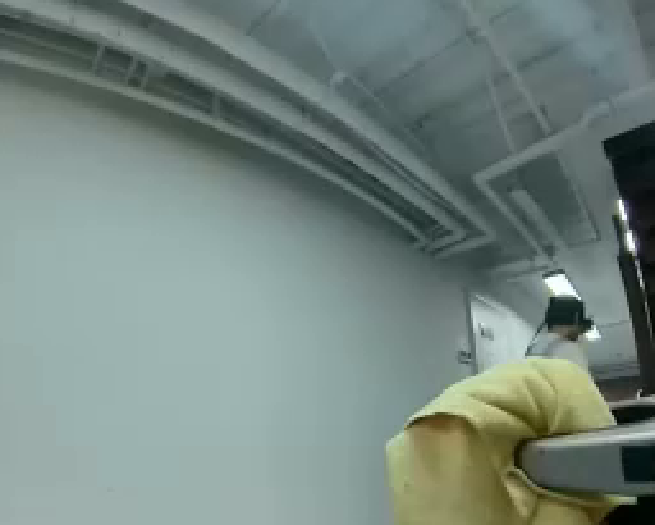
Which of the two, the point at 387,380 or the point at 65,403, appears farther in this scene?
the point at 387,380

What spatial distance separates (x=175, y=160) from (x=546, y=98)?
2041mm

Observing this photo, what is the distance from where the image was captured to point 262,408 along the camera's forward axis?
150.4 centimetres

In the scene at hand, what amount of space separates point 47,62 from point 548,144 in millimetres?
2399

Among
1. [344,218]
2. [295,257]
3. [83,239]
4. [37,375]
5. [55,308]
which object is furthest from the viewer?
[344,218]

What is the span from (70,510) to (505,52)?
2.495 m

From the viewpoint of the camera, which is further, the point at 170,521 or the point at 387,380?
the point at 387,380

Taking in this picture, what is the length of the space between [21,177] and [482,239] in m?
2.814

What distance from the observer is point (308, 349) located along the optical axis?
5.954 feet

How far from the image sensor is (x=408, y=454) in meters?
0.199

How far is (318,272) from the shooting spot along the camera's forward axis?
206.7 centimetres

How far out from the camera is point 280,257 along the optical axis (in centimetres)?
190.1

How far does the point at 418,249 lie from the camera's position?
3001 millimetres

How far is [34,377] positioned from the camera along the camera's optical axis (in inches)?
36.83

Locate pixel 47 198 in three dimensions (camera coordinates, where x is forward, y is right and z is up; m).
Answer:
(1.181, -0.969, 0.276)

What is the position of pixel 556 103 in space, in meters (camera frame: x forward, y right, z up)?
(2.179, 1.333, 0.965)

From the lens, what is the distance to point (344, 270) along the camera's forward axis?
2.234m

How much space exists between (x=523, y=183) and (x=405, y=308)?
1309 millimetres

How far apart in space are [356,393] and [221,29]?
1.758m

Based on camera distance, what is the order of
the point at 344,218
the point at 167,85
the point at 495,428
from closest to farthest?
1. the point at 495,428
2. the point at 167,85
3. the point at 344,218

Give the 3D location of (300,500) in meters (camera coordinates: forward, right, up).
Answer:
(1.462, -0.092, -1.026)

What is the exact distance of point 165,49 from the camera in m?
1.361

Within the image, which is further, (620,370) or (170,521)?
(620,370)
